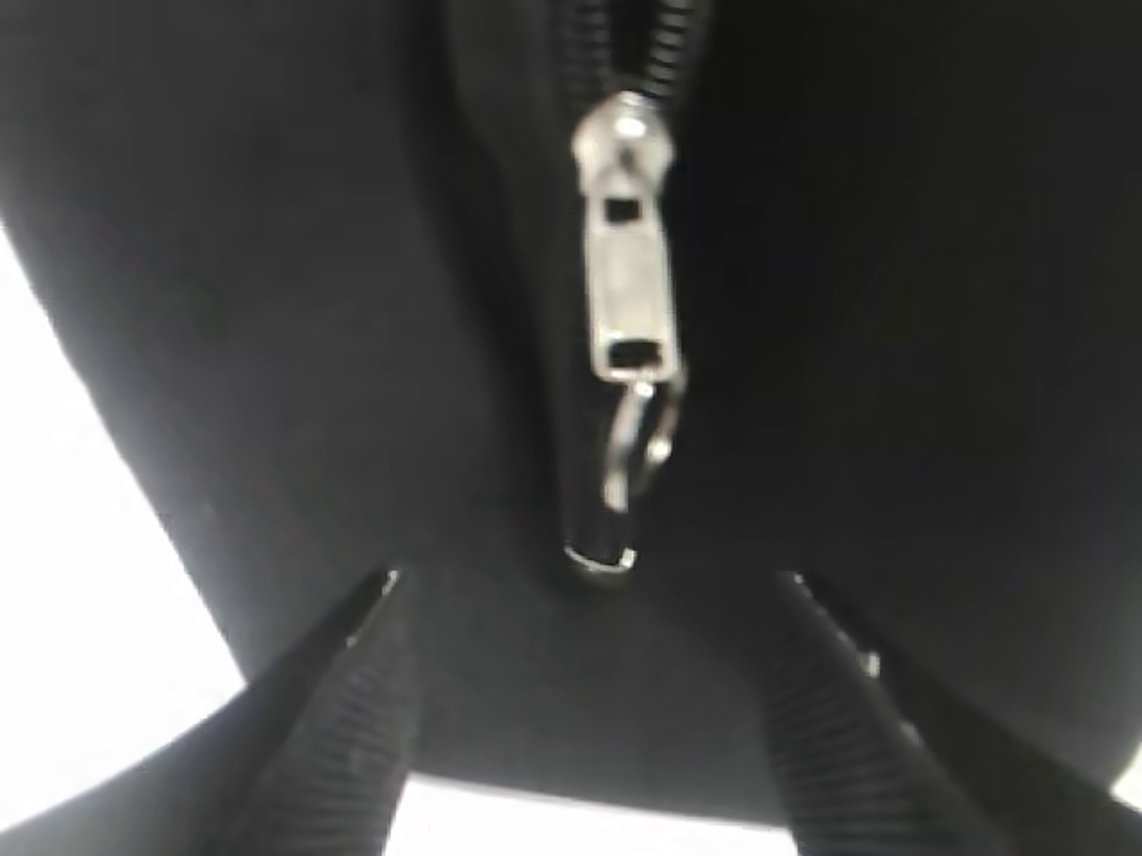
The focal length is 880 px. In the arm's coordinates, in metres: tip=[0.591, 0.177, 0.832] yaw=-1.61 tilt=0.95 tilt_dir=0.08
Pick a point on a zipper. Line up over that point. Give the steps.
Zipper: pixel (625, 107)
Going straight down, the gripper lands at: (625, 717)
Error right in the picture ≈ 0.012 m
Error up in the picture ≈ 0.032 m
Picture right, in the arm's axes = (cos(yaw), sin(yaw)) = (cos(-1.61), sin(-1.61)) = (-0.039, -0.999)
Picture up, in the arm's axes = (-sin(yaw), cos(yaw)) = (0.999, -0.039)
Move = error right × picture right + error up × picture up = 0.012 × (-0.039, -0.999) + 0.032 × (0.999, -0.039) = (0.032, -0.013) m
New position = tip + move = (0.591, 0.177) + (0.032, -0.013) = (0.623, 0.164) m
Distance to move = √(0.032² + (-0.013)²) = 0.035 m
Already lined up (within 0.02 m)? 0.035 ≥ 0.02, so no
